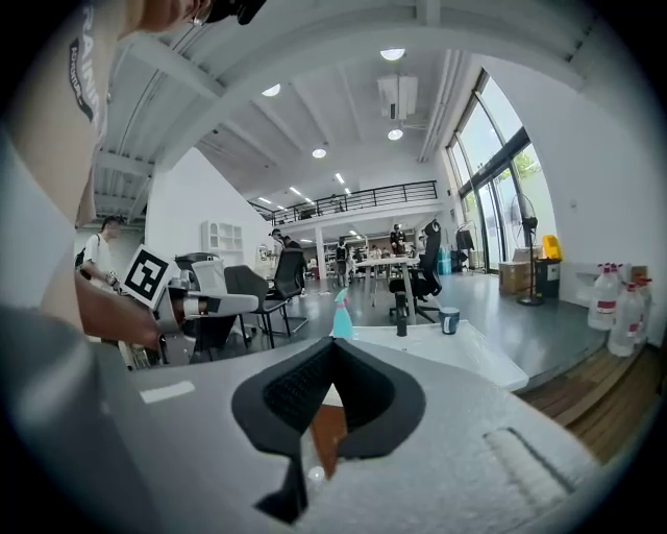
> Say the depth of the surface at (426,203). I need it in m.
5.15
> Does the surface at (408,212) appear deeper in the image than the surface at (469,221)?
Yes
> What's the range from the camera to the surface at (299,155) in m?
6.04
